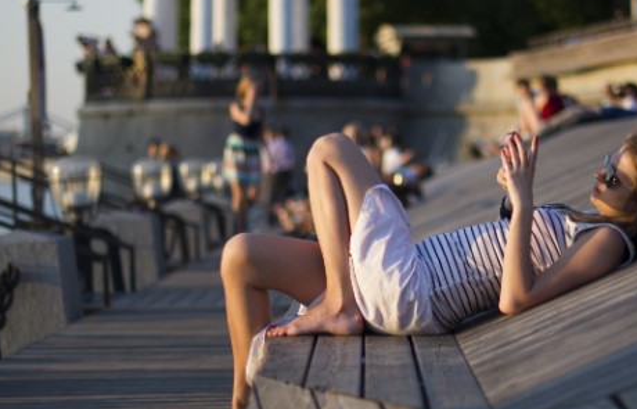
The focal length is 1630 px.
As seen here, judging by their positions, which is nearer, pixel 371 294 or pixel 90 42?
pixel 371 294

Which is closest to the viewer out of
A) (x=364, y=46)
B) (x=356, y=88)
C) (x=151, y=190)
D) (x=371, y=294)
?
(x=371, y=294)

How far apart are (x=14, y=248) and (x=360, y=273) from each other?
4.76 meters

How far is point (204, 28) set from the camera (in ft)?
161

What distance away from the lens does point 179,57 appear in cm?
4720

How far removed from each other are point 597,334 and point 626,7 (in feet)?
179

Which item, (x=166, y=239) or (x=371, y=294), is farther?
(x=166, y=239)

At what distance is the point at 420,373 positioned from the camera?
4.16 metres

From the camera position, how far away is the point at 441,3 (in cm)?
5836

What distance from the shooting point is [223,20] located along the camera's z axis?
5142 cm

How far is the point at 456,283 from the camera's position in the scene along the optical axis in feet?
16.6

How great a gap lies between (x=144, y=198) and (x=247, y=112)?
170 centimetres

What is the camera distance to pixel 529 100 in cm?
1916

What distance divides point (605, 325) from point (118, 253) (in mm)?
8595

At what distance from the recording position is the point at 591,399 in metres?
3.40

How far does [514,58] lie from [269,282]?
3179 cm

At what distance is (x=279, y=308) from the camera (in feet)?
33.7

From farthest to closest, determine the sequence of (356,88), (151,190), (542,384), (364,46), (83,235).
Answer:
(364,46) → (356,88) → (151,190) → (83,235) → (542,384)

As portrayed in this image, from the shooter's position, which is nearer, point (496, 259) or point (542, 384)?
point (542, 384)

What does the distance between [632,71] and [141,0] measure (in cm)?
4204

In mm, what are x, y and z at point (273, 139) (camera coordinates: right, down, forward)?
(-604, -876, 21912)

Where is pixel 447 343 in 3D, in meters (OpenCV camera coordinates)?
(0.38, 0.41, 4.80)

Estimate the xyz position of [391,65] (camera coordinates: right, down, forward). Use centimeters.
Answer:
(222, -423, 4951)
